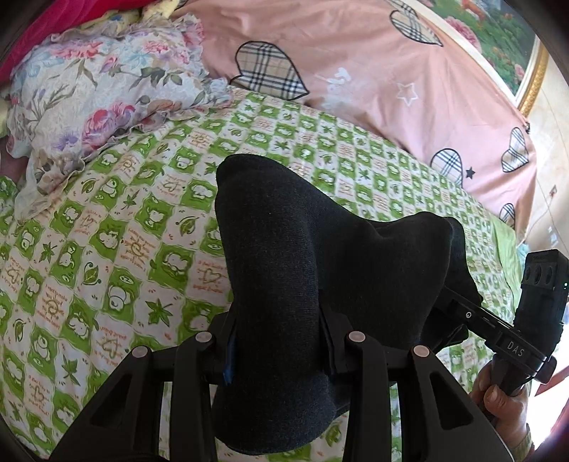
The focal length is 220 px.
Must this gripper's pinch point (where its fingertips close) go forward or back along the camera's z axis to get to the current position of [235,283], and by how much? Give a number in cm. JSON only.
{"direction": "back", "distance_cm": 3.5}

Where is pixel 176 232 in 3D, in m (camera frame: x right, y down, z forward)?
(-0.108, -0.007, 0.212)

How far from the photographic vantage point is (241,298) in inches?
3.62

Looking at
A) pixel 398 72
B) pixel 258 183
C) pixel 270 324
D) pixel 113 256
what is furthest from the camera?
pixel 398 72

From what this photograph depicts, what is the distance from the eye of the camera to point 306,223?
11.5 centimetres

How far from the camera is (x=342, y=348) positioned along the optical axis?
74 mm

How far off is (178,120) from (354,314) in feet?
1.206

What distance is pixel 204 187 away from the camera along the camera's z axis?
25.3cm

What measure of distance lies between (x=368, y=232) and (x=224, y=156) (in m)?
0.232

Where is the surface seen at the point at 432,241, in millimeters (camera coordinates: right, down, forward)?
(131, 2, 155)

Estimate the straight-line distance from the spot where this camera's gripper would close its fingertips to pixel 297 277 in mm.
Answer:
40

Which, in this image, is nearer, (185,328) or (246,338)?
(246,338)

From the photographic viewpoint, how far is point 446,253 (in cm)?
15.0

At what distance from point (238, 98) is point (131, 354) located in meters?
0.464

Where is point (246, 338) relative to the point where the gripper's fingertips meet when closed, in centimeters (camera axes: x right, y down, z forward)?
(-1.4, 0.7, -4.5)

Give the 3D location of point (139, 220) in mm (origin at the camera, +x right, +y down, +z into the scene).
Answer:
(-146, -19, 195)

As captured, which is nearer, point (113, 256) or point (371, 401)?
point (371, 401)

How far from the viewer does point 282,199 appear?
0.348 ft

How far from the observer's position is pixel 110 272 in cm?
15.6

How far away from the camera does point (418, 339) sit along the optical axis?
125 mm

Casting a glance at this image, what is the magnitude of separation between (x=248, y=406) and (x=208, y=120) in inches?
15.12

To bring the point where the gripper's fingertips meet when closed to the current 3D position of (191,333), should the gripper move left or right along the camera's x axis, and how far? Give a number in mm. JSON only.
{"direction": "left", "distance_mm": 74}

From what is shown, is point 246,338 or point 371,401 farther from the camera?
point 246,338

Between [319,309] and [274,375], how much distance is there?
0.126 ft

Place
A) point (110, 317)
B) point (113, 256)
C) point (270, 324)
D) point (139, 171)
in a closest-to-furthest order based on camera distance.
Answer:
1. point (270, 324)
2. point (110, 317)
3. point (113, 256)
4. point (139, 171)

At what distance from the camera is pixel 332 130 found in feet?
1.319

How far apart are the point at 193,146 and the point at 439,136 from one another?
0.588m
